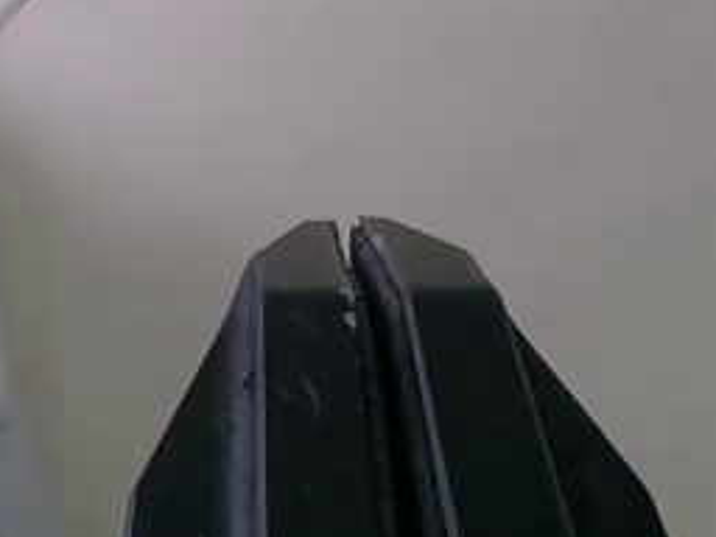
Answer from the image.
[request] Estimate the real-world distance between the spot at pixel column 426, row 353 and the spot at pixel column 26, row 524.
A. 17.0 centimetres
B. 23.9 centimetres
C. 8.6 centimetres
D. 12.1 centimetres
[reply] C.
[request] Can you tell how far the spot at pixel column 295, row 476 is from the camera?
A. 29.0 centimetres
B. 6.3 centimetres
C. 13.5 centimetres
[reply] B.
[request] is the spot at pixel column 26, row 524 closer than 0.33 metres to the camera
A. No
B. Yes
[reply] B.
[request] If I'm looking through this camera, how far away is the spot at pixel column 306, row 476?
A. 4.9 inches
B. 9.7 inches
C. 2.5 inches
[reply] C.
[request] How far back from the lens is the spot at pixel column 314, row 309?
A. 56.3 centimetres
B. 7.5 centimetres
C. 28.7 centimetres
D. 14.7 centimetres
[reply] B.
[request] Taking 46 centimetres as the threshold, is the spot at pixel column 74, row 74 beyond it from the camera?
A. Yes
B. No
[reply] B.
